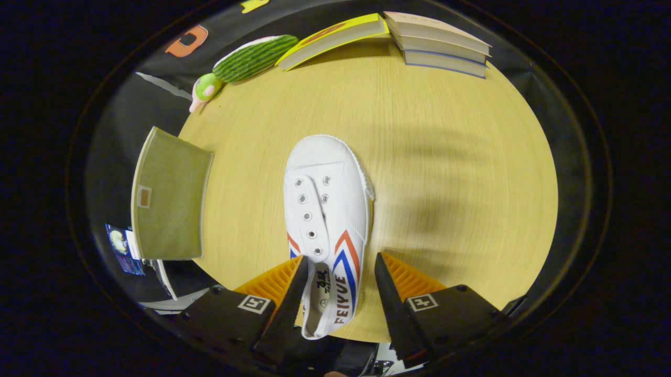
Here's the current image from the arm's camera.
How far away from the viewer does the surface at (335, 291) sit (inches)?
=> Roughly 5.0 inches
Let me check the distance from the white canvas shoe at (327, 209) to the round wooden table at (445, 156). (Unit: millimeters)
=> Roughly 158 millimeters
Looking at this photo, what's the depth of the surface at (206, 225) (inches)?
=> Roughly 10.0 inches
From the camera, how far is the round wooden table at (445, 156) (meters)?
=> Roughly 0.175 meters
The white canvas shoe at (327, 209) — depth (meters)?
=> Roughly 0.148 meters
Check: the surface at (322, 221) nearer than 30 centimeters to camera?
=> Yep
